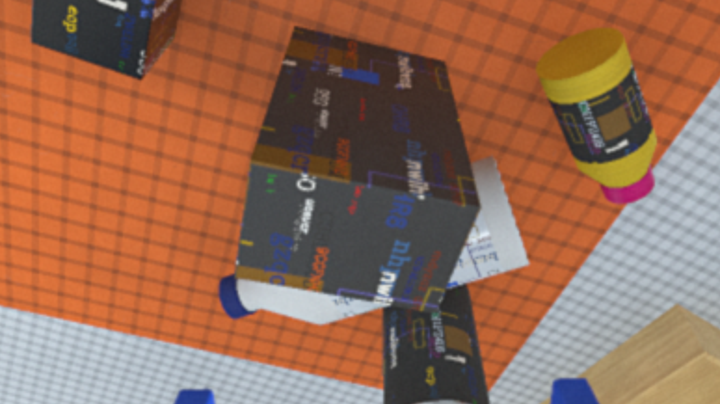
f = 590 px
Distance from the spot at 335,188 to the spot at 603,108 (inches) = 6.5 in
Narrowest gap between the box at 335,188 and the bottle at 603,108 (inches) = 1.9 in
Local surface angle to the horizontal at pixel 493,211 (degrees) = 41 deg
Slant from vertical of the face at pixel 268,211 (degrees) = 90 deg
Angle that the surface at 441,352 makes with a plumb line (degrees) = 0 deg
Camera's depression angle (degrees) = 55 deg
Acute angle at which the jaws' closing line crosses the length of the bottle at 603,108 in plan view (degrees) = 62 deg
